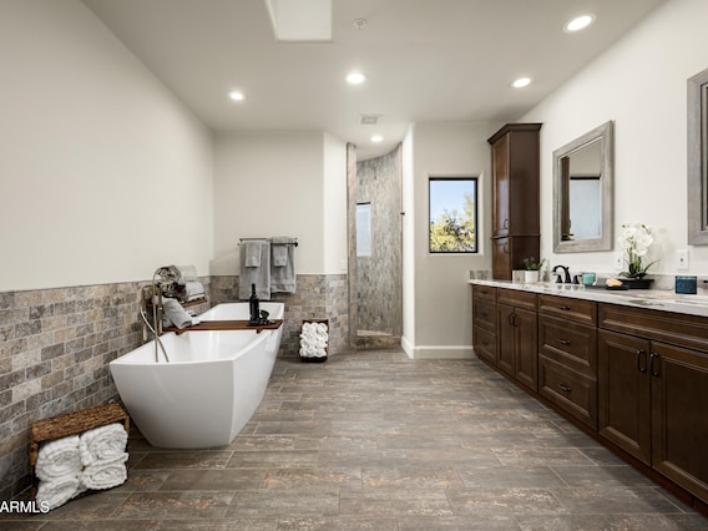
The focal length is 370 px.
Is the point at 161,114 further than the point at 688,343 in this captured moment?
Yes

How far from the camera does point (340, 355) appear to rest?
4504 mm

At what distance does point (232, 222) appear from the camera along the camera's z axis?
14.7ft

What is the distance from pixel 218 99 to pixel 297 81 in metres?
0.89

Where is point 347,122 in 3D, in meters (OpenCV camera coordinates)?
(-0.08, -1.65, 4.22)

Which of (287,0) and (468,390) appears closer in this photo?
(287,0)

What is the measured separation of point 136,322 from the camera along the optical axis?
8.97 feet

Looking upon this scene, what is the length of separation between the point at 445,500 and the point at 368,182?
4747mm

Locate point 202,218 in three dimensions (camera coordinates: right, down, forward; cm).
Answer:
(-169, -52, 413)

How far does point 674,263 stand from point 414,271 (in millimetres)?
2432

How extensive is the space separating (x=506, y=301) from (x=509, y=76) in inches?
78.8

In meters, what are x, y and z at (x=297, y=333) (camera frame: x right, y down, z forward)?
(-0.69, 0.82, 4.46)

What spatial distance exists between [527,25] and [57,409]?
375cm

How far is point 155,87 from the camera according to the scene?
3.11m

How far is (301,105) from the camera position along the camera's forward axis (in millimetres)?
3742

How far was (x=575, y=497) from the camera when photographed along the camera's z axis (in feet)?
5.57

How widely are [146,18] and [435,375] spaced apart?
11.9 feet

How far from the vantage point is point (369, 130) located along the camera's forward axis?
448cm

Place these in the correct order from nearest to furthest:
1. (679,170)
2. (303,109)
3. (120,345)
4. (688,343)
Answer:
1. (688,343)
2. (679,170)
3. (120,345)
4. (303,109)

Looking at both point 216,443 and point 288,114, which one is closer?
point 216,443

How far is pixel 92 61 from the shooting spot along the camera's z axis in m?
2.32

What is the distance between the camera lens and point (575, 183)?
3.21 meters

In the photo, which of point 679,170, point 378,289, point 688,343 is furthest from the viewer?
point 378,289
